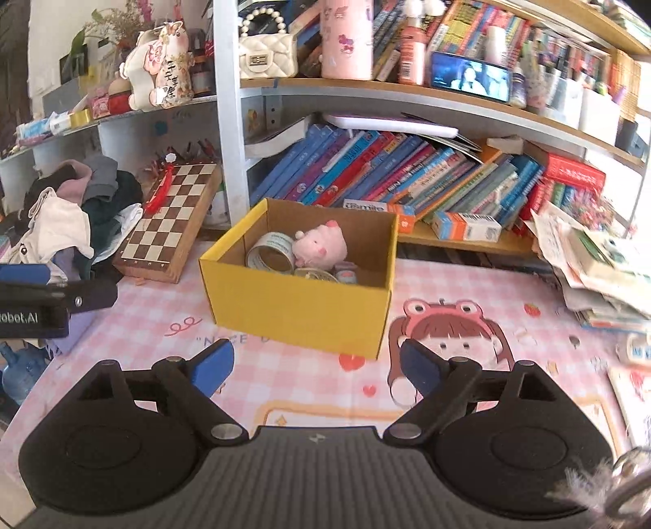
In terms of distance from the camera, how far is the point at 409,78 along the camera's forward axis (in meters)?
0.430

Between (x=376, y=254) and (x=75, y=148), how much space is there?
1164 mm

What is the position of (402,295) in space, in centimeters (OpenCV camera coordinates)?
(14.9, 4.2, 49.8)

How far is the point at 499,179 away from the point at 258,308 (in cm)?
55.4

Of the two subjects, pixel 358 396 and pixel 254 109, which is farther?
pixel 254 109

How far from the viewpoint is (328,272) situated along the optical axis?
492mm

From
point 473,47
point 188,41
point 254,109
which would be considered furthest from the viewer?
point 254,109

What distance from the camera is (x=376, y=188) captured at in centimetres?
61.0

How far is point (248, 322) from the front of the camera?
1.330 feet

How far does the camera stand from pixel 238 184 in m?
0.561

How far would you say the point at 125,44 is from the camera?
54.5 cm

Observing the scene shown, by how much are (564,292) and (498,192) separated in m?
0.260

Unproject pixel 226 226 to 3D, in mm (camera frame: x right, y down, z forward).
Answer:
(-213, -107, 707)

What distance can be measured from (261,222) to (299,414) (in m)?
0.333

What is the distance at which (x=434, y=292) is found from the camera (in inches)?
19.82

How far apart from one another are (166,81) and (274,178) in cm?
31.6

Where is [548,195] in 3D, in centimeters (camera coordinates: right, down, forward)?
(55.2, -17.9, 54.3)

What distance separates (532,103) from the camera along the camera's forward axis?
39.0cm

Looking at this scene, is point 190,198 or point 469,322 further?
point 190,198

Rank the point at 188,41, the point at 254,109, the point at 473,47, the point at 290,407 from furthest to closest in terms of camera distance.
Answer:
the point at 254,109 > the point at 188,41 > the point at 473,47 > the point at 290,407

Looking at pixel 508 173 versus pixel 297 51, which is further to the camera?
pixel 508 173

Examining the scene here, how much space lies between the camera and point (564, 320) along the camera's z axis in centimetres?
42.4

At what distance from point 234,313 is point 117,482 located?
1.231ft
